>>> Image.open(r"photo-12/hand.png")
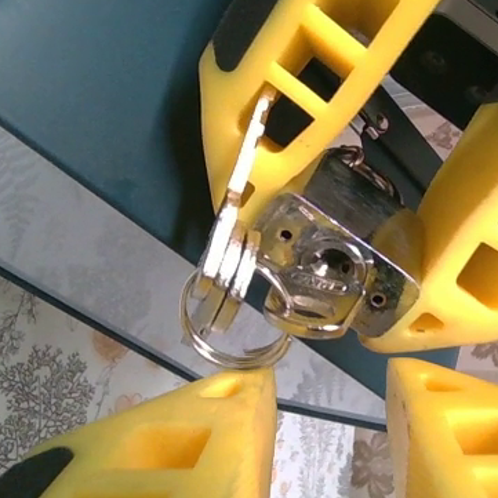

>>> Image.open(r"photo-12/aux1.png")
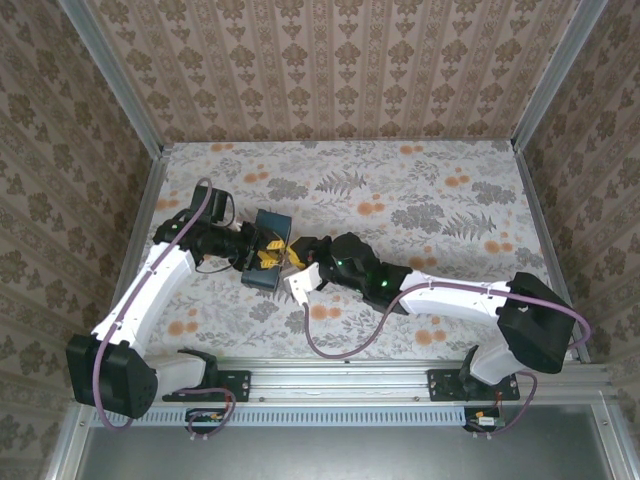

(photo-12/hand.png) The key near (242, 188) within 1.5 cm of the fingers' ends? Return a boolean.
False
